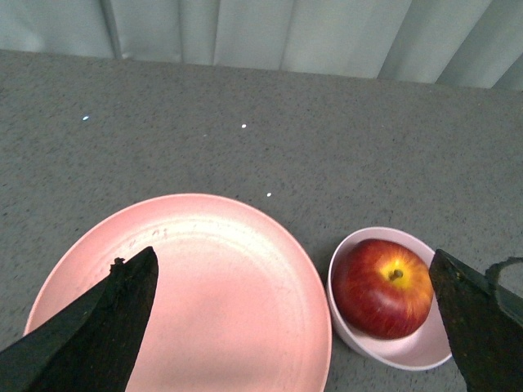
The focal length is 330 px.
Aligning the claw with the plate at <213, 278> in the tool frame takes 5 centimeters left and 14 centimeters down.
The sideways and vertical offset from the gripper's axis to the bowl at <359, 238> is 8 centimeters right and 11 centimeters down.
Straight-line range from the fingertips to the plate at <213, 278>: 20 centimeters.
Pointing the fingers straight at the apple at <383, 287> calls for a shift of 8 centimeters right and 11 centimeters down.
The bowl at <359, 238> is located 22 centimeters from the end effector's fingertips.
